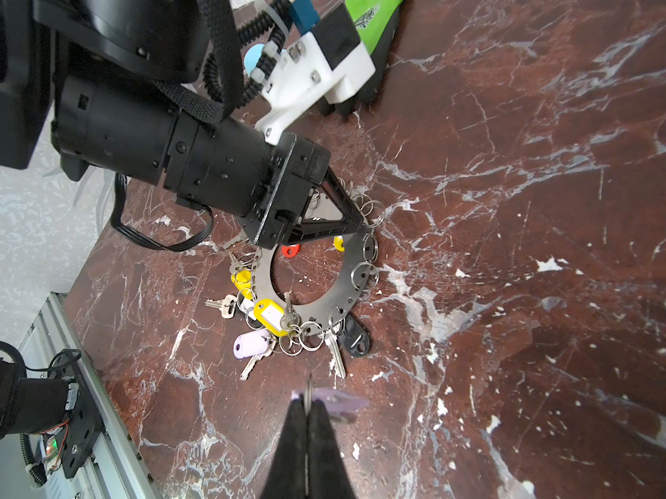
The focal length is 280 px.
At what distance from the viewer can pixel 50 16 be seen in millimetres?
97

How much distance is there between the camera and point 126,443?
307mm

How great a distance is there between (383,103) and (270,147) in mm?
182

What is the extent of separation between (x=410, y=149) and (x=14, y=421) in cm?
54.4

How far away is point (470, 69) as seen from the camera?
27.8 centimetres

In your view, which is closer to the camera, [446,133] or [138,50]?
[138,50]

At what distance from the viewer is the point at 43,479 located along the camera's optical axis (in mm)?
345

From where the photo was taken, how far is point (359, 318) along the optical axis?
239 millimetres

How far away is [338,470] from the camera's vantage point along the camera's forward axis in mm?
64

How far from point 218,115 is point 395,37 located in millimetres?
286

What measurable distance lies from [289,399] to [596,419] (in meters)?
0.196

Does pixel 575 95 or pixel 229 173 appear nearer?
pixel 229 173

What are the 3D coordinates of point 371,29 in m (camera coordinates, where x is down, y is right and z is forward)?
(-0.238, 0.042, 0.333)

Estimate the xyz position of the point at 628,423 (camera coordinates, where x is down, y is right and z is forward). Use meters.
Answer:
(0.083, 0.149, 0.160)

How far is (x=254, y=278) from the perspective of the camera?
0.298m

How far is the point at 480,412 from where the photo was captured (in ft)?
0.607

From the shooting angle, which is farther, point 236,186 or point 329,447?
point 236,186
